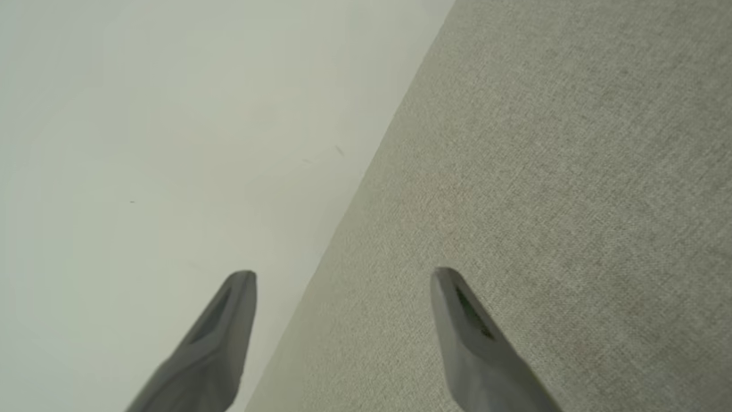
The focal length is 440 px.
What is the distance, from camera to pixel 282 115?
60.0cm

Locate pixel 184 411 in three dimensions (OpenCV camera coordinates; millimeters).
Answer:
(-31, 34, 68)

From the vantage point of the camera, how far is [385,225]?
33.4cm

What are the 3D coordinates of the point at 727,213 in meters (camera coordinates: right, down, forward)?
(0.109, 0.002, 0.131)

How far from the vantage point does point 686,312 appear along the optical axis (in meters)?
0.131

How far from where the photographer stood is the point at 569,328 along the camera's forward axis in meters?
0.163

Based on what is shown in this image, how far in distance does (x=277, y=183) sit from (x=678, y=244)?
1.818 ft

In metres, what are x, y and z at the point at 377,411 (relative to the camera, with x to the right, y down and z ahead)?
(0.007, 0.127, 0.254)

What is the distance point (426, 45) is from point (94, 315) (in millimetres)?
682

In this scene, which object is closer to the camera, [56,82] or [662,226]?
[662,226]

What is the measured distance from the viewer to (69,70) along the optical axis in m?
0.553

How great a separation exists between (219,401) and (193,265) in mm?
663

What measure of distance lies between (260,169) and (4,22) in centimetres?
33.8

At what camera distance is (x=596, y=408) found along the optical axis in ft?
0.471

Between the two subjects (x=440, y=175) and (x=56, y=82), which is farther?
(x=56, y=82)

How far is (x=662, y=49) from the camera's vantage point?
17.1cm

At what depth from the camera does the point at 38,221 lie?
0.637m

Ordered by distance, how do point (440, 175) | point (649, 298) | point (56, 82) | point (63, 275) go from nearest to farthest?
point (649, 298)
point (440, 175)
point (56, 82)
point (63, 275)

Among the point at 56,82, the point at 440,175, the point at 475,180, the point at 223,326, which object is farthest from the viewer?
the point at 56,82

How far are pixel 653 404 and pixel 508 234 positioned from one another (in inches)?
3.72

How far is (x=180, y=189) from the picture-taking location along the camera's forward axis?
0.634m

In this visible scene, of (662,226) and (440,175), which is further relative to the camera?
(440,175)

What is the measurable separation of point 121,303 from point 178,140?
0.322m
